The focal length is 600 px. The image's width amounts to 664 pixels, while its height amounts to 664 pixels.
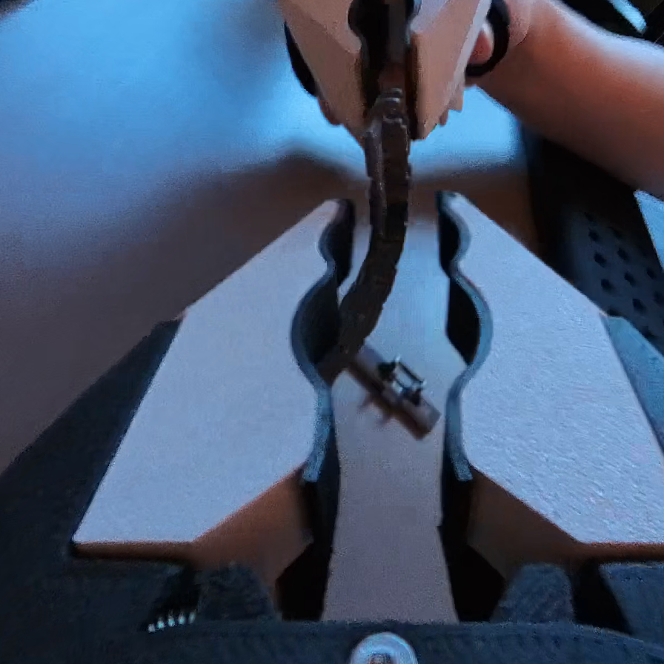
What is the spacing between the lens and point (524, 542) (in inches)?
2.70

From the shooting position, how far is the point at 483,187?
33.6 centimetres

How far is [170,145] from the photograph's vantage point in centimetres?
23.0

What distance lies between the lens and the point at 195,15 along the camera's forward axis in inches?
11.22

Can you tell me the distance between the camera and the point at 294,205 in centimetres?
24.7

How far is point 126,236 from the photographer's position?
0.199 metres

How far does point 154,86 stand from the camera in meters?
0.243

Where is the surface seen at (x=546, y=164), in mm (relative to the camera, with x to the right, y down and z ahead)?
(143, -115, 366)

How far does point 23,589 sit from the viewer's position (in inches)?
2.69

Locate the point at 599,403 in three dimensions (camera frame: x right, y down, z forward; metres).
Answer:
(0.036, 0.008, 0.078)

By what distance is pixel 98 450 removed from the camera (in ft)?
0.265
